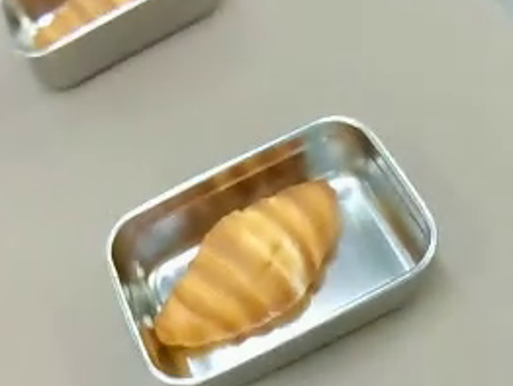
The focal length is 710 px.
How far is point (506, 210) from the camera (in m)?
0.449
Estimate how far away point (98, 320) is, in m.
0.483
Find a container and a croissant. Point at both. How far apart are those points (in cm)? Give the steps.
Container: at (386, 243), depth ≈ 45.8 cm
Croissant: at (257, 265), depth ≈ 42.6 cm
Gap in the image plane ≈ 8.7 cm
Depth gap = 45.8 − 42.6 = 3.2 cm
Straight-line distance = √(gap in the image plane² + depth gap²) = √(8.7² + 3.2²) = 9.3 cm
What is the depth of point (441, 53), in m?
0.518
